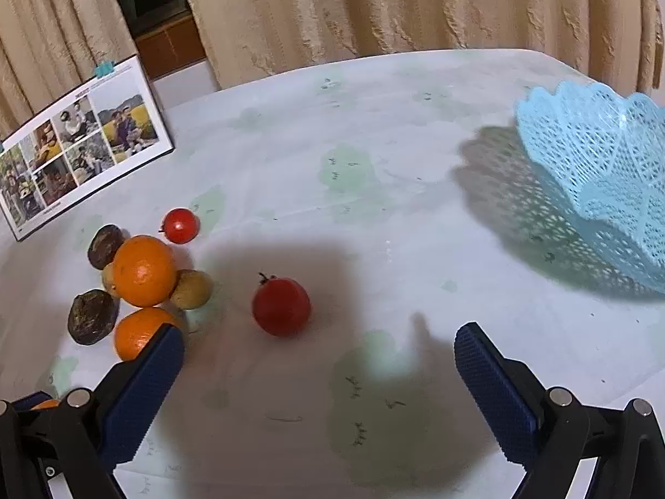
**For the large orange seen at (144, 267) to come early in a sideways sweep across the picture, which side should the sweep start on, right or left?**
Left.

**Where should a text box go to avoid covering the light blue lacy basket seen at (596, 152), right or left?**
Left.

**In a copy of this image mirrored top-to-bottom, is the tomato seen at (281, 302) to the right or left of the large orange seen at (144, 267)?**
Right.

